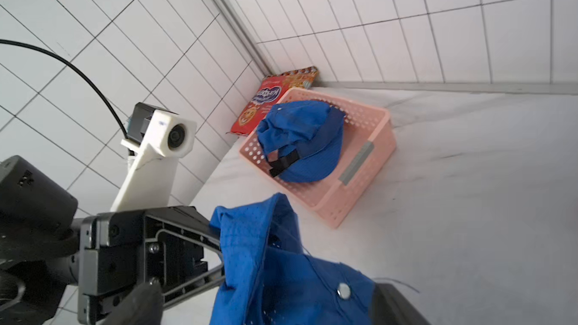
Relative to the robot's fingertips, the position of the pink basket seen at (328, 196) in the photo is higher.
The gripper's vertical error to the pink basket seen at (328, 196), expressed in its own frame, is 19.6 cm down.
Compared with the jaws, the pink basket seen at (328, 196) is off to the right.
